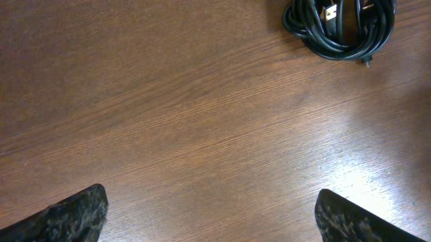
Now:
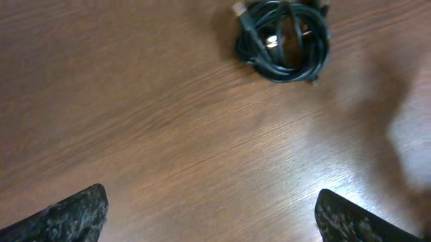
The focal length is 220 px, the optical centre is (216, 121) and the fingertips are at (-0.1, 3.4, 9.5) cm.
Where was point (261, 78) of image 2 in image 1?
[310, 54]
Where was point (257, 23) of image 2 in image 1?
out of view
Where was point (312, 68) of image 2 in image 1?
[368, 47]
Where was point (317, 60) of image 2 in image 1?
[376, 38]
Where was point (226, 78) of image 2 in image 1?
[272, 51]
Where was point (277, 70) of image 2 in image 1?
[329, 45]
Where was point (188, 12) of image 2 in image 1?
out of view
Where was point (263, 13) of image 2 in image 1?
out of view
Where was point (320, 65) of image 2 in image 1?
[379, 44]
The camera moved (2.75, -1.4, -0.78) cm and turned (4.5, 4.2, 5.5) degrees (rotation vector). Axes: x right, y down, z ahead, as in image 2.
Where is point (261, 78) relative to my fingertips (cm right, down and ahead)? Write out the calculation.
Same point in image 1: (310, 54)
Lens distortion: small
Without the rotation = (310, 54) rotated by (-4.5, -4.2, -5.5) degrees = (284, 66)
Shift in x = 284 - 261 = 23 px
Pixels from centre = 284 - 216 = 68 px
Depth = (focal length * move right - pixels from centre * move ahead) / shift = (220 * 2.75 - 68 * (-0.78)) / 23 = (605 - (-53.04)) / 23 = 658.04 / 23 = 28.6 cm
Right of the camera ~ 6.0 cm
Down from the camera ~ -5.6 cm
From the fingertips = (right, down, depth) - fingertips = (6.0, -5.6, 28.6) - (-0.1, 3.4, 9.5) = (6.1, -9.0, 19.1) cm
Would the fingertips close on that exact spot? no
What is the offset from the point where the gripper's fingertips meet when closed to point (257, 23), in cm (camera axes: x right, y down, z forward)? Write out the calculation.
Same point in image 1: out of view, so can't triangulate
Depth ~ 25.4 cm
Right of the camera = (x - centre x) * depth / focal length = (257 - 216) * 25.4 / 220 = 4.7 cm
Down from the camera = (y - centre y) * depth / focal length = (23 - 121) * 25.4 / 220 = -11.3 cm
From the fingertips = (right, down, depth) - fingertips = (4.7, -11.3, 25.4) - (-0.1, 3.4, 9.5) = (4.8, -14.7, 15.9) cm
Would the fingertips close on that exact spot? no
